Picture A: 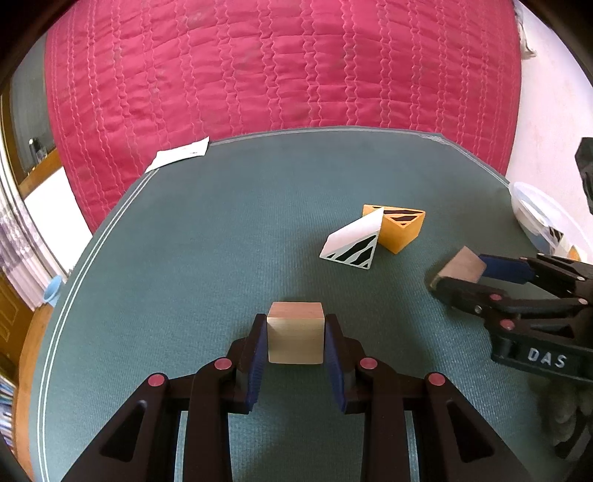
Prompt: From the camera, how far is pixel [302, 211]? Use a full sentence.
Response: From where the picture was taken, pixel [302, 211] is about 0.235 metres away.

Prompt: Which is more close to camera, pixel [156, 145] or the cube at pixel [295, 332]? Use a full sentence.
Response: Looking at pixel [156, 145] and the cube at pixel [295, 332], the camera sits closer to the cube at pixel [295, 332].

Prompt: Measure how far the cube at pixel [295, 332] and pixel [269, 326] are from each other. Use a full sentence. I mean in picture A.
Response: A string stretched from the cube at pixel [295, 332] to pixel [269, 326] would measure 0.014 metres.

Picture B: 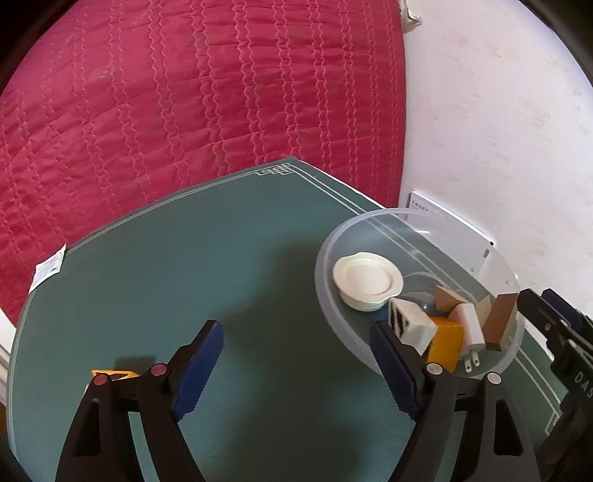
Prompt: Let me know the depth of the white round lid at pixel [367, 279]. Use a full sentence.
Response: Relative to the camera, the white round lid at pixel [367, 279] sits at a depth of 0.200 metres.

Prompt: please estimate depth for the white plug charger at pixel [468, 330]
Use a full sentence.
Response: The distance from the camera to the white plug charger at pixel [468, 330] is 0.141 metres.

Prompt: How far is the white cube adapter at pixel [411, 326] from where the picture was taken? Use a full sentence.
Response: Seen from the camera, the white cube adapter at pixel [411, 326] lies at a depth of 0.142 metres.

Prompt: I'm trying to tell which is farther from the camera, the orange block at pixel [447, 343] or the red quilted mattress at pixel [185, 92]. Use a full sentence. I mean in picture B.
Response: Of the orange block at pixel [447, 343] and the red quilted mattress at pixel [185, 92], the one with the larger depth is the red quilted mattress.

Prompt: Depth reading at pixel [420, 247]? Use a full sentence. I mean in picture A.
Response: Pixel [420, 247] has a depth from the camera of 0.187 metres.

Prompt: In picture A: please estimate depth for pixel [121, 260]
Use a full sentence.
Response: Pixel [121, 260] appears at a camera distance of 0.205 metres.

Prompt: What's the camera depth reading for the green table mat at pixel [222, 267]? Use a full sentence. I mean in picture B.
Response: The distance between the lens and the green table mat at pixel [222, 267] is 0.264 metres.

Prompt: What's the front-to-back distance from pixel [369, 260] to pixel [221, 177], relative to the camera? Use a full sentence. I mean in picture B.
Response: The distance from the camera to pixel [221, 177] minus the distance to pixel [369, 260] comes out to 0.266 metres.

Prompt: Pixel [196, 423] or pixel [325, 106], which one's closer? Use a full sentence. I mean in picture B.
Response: Of pixel [325, 106] and pixel [196, 423], nearest the camera position is pixel [196, 423].

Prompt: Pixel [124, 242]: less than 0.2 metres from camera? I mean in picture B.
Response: no

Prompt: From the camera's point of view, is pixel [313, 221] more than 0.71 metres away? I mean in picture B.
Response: no

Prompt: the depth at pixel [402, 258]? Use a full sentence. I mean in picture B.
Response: Measured from the camera, pixel [402, 258] is 0.250 metres away.

